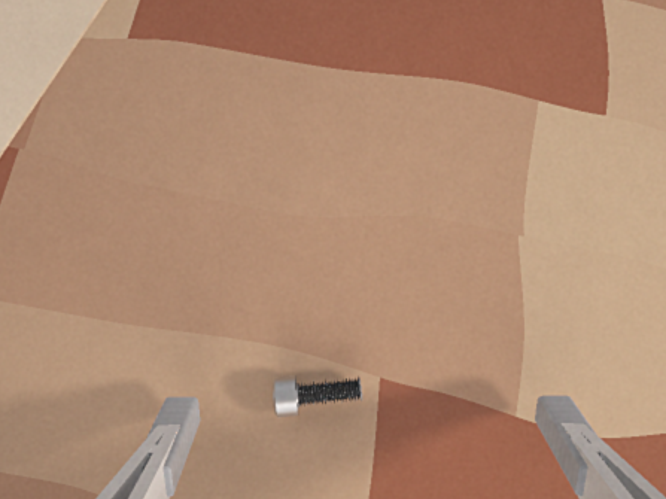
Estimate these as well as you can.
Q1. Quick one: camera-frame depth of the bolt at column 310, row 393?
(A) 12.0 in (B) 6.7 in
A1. (B)

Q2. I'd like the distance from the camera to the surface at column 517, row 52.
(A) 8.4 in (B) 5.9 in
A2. (A)

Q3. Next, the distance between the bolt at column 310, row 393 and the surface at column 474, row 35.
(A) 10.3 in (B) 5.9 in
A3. (B)

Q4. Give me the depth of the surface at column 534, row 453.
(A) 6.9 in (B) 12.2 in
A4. (A)

